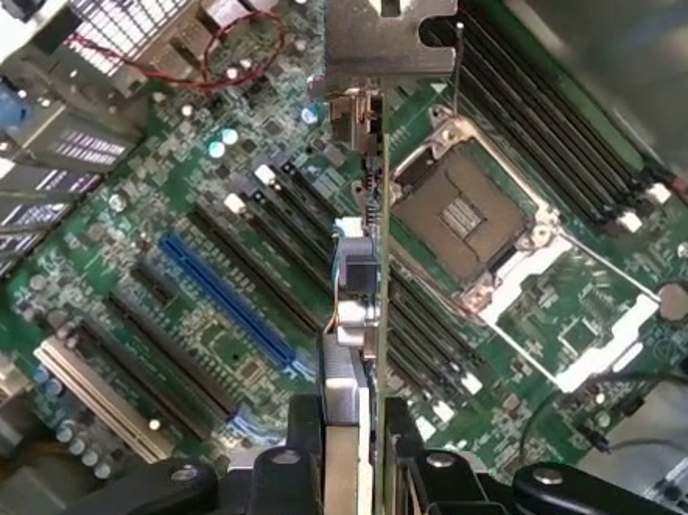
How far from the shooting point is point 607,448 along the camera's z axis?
325 millimetres

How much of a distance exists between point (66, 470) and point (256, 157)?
7.50 inches

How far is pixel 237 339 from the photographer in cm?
32.0

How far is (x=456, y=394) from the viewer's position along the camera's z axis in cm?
32.1

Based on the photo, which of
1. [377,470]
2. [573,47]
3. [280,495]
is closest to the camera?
[280,495]

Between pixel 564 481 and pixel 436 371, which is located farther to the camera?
pixel 436 371

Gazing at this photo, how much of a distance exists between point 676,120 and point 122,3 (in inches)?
9.66

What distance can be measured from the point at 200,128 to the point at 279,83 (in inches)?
1.84

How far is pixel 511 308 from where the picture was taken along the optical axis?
331 millimetres

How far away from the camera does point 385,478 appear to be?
136 mm

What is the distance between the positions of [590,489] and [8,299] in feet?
0.977

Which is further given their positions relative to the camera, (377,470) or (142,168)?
(142,168)

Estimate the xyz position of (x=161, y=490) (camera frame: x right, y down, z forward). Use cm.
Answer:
(-2.9, 3.7, 9.5)

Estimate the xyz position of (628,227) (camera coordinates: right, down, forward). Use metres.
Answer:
(0.142, -0.015, 0.316)

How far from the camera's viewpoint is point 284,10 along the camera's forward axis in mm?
306

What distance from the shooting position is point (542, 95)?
1.061 ft

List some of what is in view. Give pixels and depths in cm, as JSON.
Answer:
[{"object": "green motherboard", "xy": [114, 255], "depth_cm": 31.1}, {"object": "open processor socket", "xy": [467, 201], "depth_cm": 32.3}, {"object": "gpu", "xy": [358, 318], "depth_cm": 15.3}]

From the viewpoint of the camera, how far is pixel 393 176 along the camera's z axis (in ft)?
1.030
